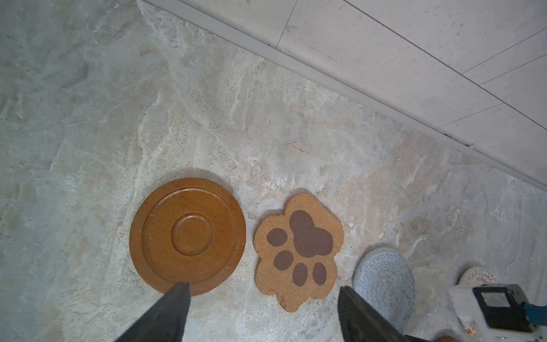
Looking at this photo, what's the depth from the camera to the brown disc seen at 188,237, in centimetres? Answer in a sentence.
The z-distance from the camera to the brown disc seen at 188,237 is 19.5 cm.
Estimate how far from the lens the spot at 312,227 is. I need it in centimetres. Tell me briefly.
The depth of the spot at 312,227 is 23.9 cm.
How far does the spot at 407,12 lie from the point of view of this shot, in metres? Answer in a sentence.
Measured from the camera, the spot at 407,12 is 0.208 m away.
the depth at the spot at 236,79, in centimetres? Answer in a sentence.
The spot at 236,79 appears at a camera distance of 23.6 cm.
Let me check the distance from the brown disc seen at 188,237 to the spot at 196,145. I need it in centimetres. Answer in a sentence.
distance from the brown disc seen at 188,237 to the spot at 196,145 is roughly 9.2 cm
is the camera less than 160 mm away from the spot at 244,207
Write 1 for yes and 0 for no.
0
